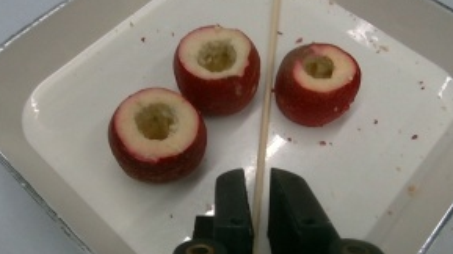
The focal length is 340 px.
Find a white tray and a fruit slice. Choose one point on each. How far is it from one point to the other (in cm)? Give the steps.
White tray: pixel (391, 163), depth: about 12.1 cm
Fruit slice: pixel (157, 130), depth: about 11.1 cm
Offset in the image plane: about 8.2 cm
Depth offset = 12.1 - 11.1 = 1.0 cm
Straight-line distance = sqrt(offset in the image plane^2 + depth offset^2) = sqrt(8.2^2 + 1.0^2) = 8.3 cm
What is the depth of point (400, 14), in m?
0.14
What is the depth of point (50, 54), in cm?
13.2
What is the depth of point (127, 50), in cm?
14.0
